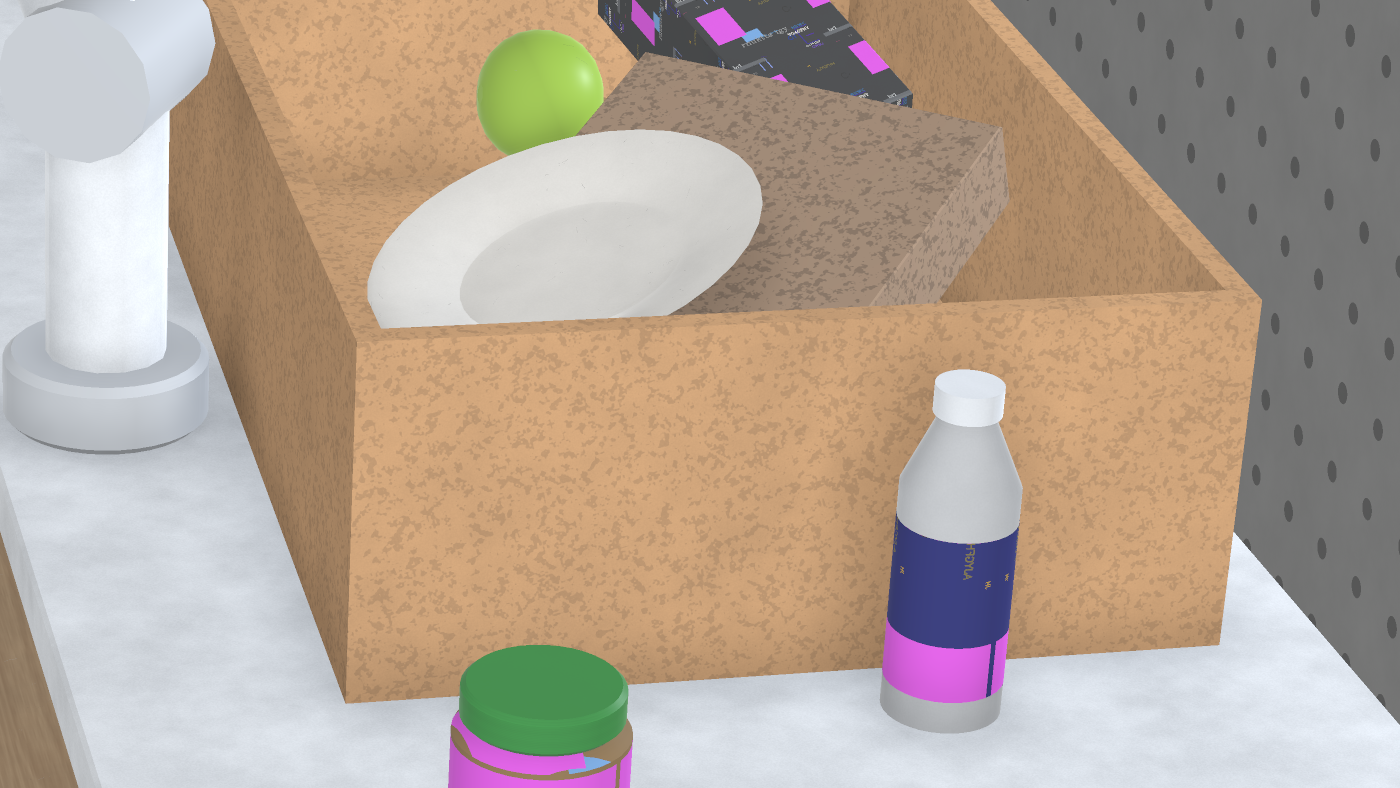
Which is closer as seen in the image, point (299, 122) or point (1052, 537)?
point (1052, 537)

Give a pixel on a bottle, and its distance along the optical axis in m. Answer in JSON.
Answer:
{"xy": [953, 564], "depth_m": 1.861}

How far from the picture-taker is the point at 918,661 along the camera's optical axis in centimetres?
188.4

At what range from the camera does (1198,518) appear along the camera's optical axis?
1.955 meters

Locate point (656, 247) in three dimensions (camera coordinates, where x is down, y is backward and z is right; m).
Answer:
(-0.066, -1.993, -0.020)

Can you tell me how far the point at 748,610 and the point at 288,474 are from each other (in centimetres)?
23.4

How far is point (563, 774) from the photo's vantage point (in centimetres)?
157.4

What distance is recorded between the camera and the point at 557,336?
1838 millimetres

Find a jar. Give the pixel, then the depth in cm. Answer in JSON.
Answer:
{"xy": [541, 722], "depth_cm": 156.8}

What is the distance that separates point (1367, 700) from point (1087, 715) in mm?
130

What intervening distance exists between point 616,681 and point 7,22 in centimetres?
114.6

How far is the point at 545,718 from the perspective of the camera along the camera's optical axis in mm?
1570

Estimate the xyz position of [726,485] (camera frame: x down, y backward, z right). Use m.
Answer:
(0.039, -1.888, 0.011)

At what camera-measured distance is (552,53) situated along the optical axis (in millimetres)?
2295

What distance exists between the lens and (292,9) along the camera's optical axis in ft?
7.797

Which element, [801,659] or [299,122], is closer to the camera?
[801,659]

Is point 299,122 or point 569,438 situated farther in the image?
point 299,122

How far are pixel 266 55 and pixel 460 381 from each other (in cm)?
59.2

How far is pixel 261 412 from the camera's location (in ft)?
6.806
